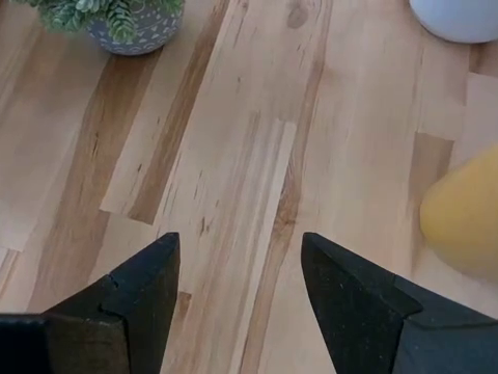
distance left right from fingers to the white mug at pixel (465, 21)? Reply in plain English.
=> It comes to 19.5cm to the right.
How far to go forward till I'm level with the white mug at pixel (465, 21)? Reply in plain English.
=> 20.9cm from the fingertips.
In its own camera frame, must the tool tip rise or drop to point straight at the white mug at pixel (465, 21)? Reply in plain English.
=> I'd say up.
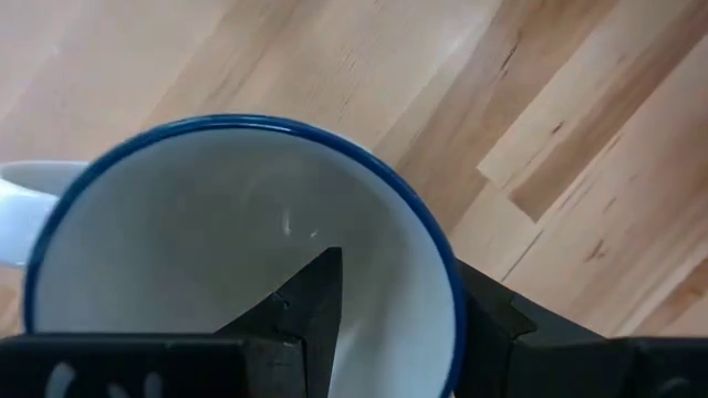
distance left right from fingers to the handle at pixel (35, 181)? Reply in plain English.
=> It comes to 15.4cm to the left.
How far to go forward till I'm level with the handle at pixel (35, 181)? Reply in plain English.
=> 5.5cm from the fingertips.
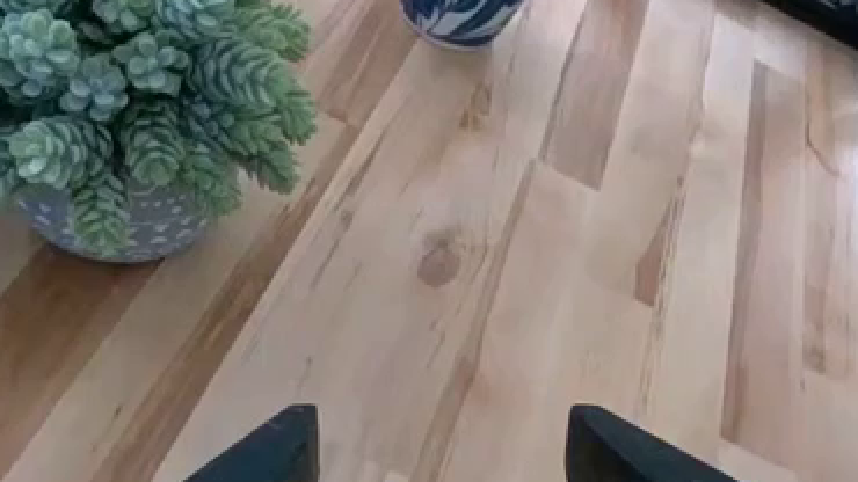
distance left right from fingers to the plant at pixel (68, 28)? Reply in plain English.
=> It comes to 9.5cm to the left.
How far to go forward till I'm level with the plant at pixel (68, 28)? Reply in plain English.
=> 11.5cm from the fingertips.
